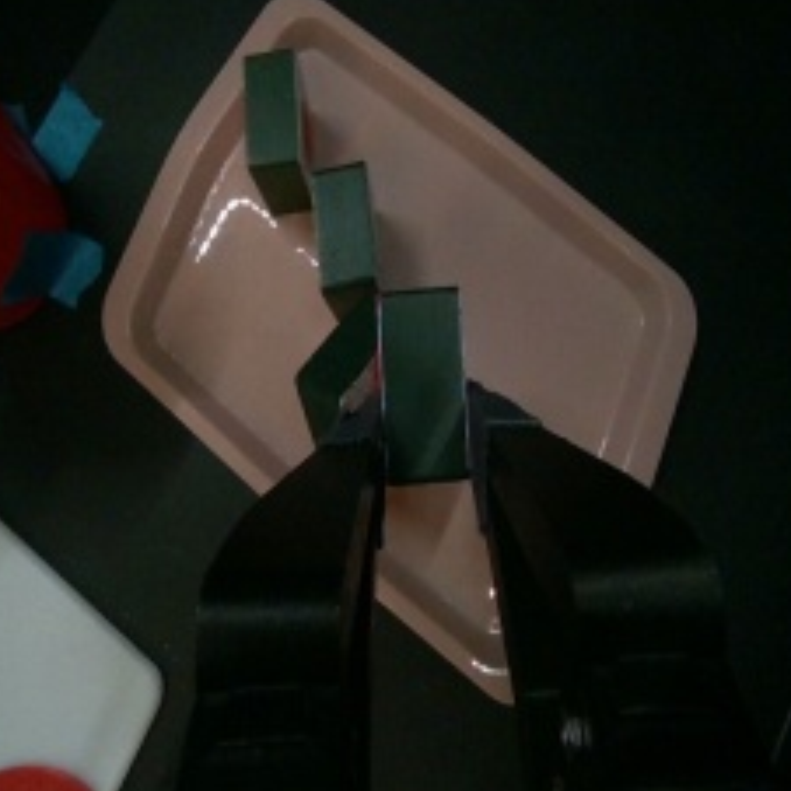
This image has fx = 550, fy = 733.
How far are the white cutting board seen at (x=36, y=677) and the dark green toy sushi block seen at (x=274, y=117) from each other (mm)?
Just about 195 mm.
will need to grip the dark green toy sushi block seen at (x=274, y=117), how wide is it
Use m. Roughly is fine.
Something like 0.02 m.
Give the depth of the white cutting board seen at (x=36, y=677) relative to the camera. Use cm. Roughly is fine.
It's 22 cm away.
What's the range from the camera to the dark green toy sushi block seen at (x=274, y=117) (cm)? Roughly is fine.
21 cm or so.
